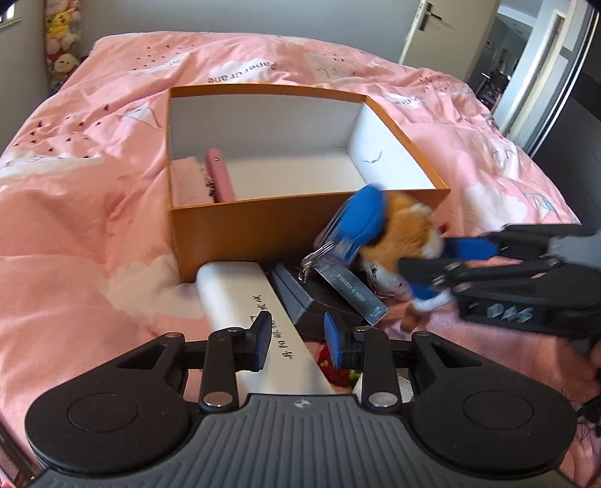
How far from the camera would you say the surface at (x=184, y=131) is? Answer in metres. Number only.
0.343
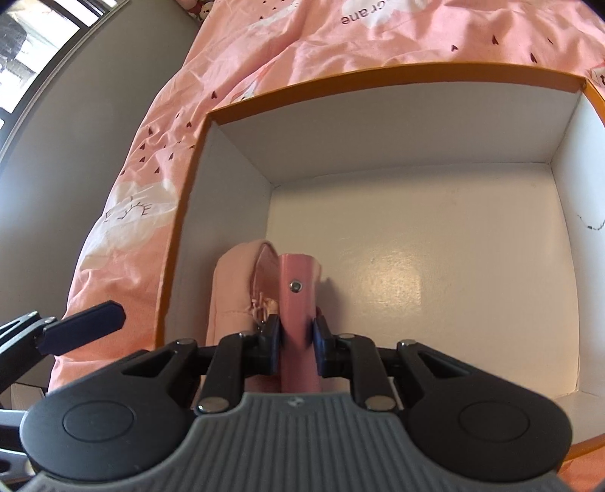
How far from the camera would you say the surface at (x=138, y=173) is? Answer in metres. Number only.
0.412
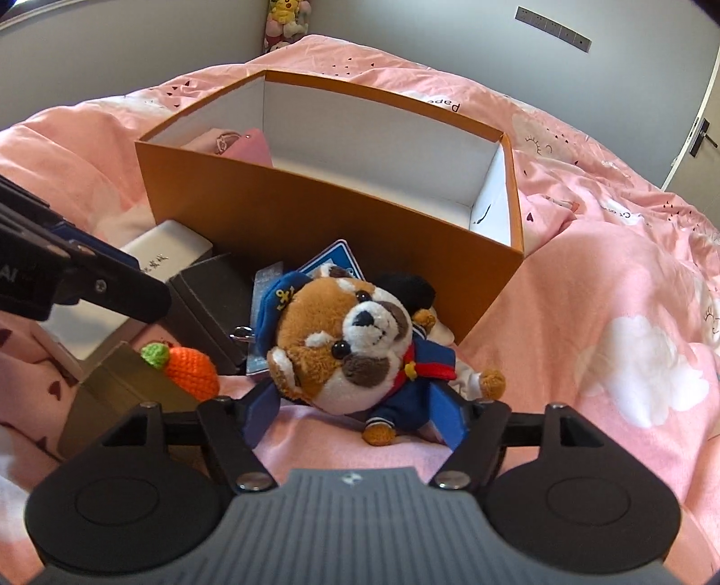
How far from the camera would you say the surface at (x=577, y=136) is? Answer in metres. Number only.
0.809
